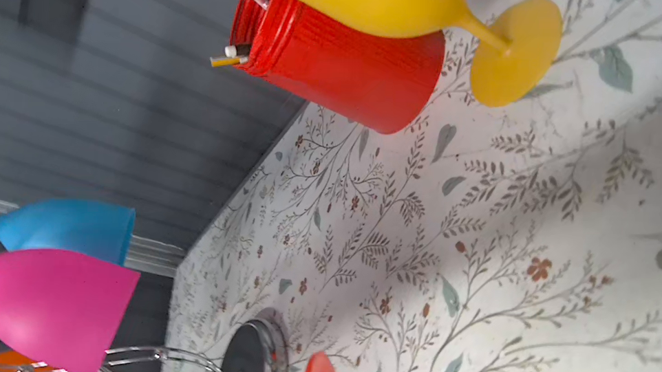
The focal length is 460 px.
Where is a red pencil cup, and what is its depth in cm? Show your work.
Location: (369, 78)
Edge pixels: (231, 35), (433, 88)
Size in pixels = √((433 - 231)² + (88 - 35)²) = 209 px
True size ≈ 18.0 cm
Depth = focal length · true size / size in pixels = 460 · 18.0 / 209 = 39.6 cm
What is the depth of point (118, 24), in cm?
55.7
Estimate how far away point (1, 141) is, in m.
0.71
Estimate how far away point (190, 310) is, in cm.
81.2
